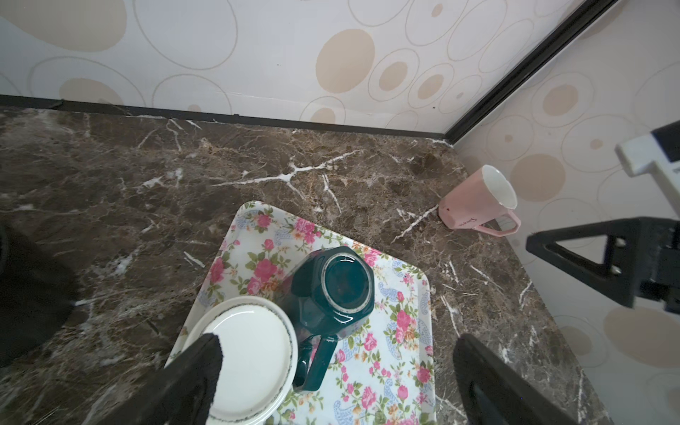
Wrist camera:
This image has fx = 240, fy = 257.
From where the fingers are now, what move reaches the floral tray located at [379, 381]? Give all three directions. Answer in centimeters.
Answer: 5.2 centimetres to the right, 20.9 centimetres down and 10.8 centimetres forward.
my fingertips and the teal mug located at [327, 304], less than 5.2 centimetres apart? Answer yes or no.
Answer: no
Compute the lateral displacement of the pink mug located at [482, 199] from the center of the fingertips. Answer in centimeters.
Answer: Around 24.7 centimetres to the right.
